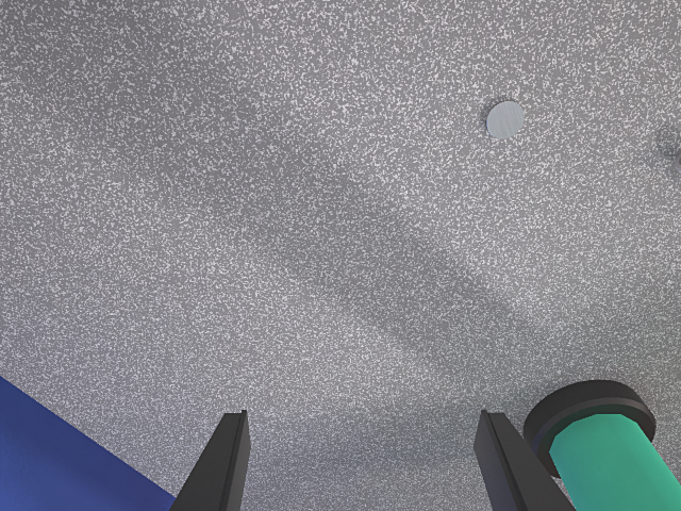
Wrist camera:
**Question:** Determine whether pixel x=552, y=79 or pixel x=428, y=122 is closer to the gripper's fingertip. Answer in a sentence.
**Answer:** That would be pixel x=428, y=122.

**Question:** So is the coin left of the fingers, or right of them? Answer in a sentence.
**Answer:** That's right.

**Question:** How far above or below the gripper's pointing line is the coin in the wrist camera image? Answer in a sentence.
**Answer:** Moving 2.1 inches up aligns it.

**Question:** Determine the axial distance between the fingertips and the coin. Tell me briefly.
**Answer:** Close to 5.9 inches.

